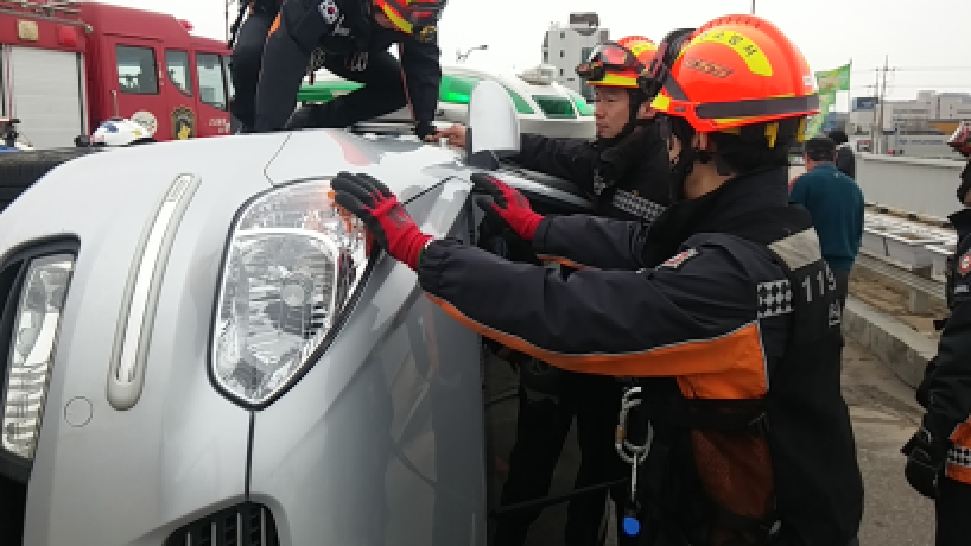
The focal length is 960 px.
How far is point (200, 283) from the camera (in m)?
1.49
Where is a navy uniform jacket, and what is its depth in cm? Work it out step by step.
Pixel: (335, 32)
Edge pixels: (271, 32), (438, 48)
Apparent span = sqrt((438 - 271)**2 + (48 - 32)**2) = 168 px
Actual span ~ 50.1 cm
Distance from the camera = focal length * actual span / apparent span = 960 * 50.1 / 168 = 286.3 cm
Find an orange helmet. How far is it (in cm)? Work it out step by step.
Pixel: (737, 77)
Edge pixels: (663, 86), (810, 70)
Apparent span = sqrt((810 - 663)**2 + (86 - 70)**2) = 148 px
Actual span ~ 29.5 cm
Distance from the camera = focal length * actual span / apparent span = 960 * 29.5 / 148 = 191.4 cm
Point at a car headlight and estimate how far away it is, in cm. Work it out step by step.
Pixel: (283, 288)
Edge pixels: (238, 400), (324, 181)
Apparent span = sqrt((324 - 238)**2 + (400 - 181)**2) = 235 px
Actual span ~ 38.2 cm
Distance from the camera = focal length * actual span / apparent span = 960 * 38.2 / 235 = 156.1 cm
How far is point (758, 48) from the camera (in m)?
1.92
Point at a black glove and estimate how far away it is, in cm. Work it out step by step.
Pixel: (924, 461)
Edge pixels: (924, 428), (927, 497)
Apparent span = sqrt((927 - 924)**2 + (497 - 428)**2) = 69 px
Actual span ~ 17.6 cm
Distance from the camera = focal length * actual span / apparent span = 960 * 17.6 / 69 = 244.9 cm
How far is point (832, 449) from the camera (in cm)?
187.1
